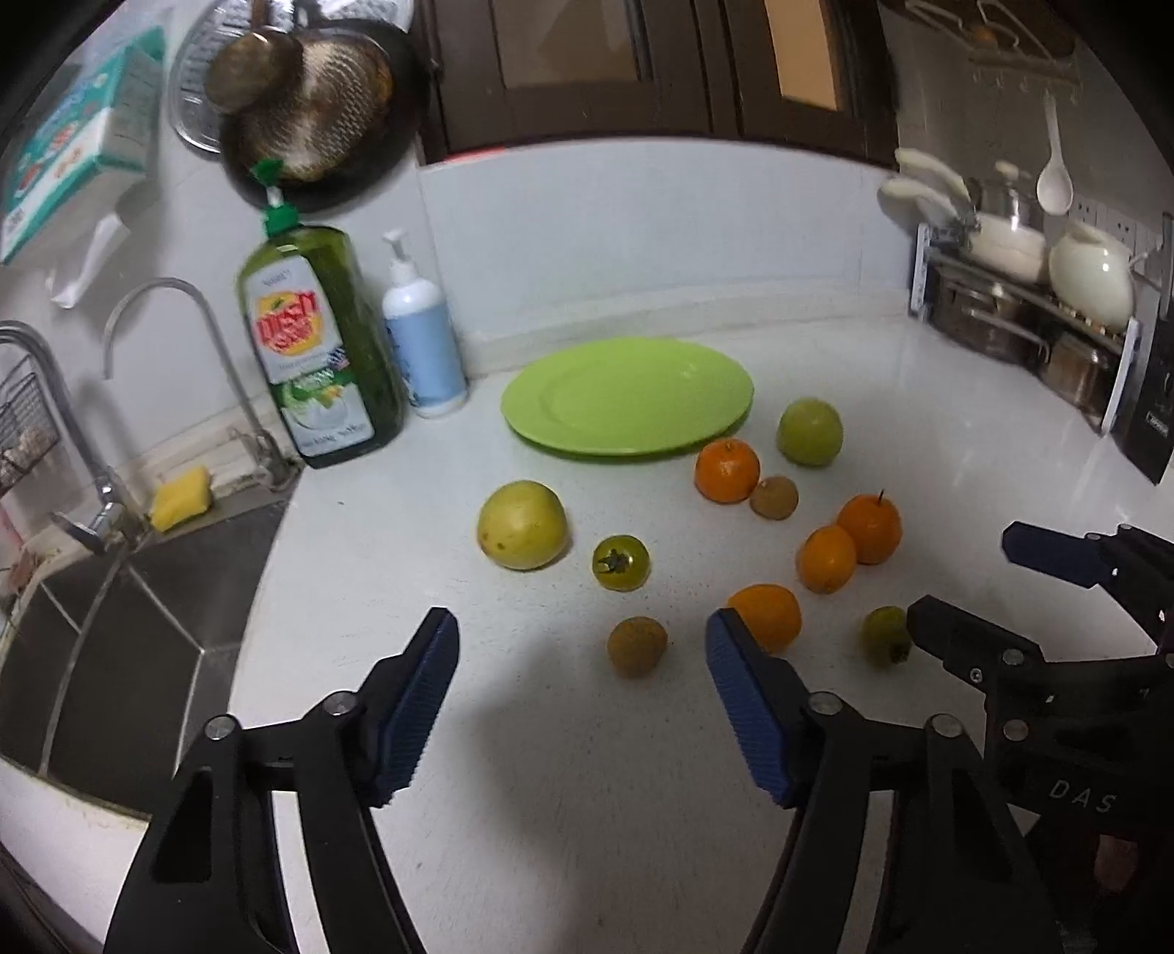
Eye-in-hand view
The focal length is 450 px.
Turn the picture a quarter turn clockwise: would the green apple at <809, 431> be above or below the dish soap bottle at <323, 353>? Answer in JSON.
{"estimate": "below"}
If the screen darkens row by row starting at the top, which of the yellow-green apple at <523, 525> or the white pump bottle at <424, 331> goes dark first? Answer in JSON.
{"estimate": "the white pump bottle"}
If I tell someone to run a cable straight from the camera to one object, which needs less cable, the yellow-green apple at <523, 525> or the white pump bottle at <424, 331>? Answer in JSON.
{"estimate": "the yellow-green apple"}
